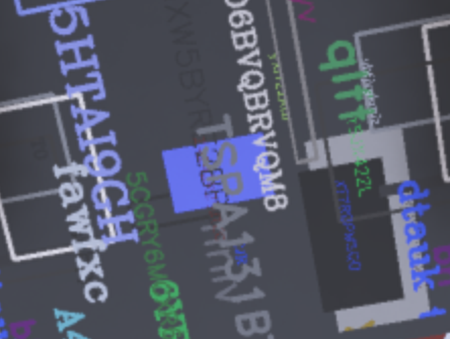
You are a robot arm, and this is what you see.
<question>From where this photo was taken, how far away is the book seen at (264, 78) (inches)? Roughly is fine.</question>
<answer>7</answer>
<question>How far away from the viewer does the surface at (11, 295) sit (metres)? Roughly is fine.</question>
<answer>0.20</answer>
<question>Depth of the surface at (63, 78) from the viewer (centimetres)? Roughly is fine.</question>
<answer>19</answer>
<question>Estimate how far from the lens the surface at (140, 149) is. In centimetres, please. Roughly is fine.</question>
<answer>19</answer>
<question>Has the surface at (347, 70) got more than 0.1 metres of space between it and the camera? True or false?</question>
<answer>true</answer>
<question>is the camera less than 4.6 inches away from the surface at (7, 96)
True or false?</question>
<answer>false</answer>
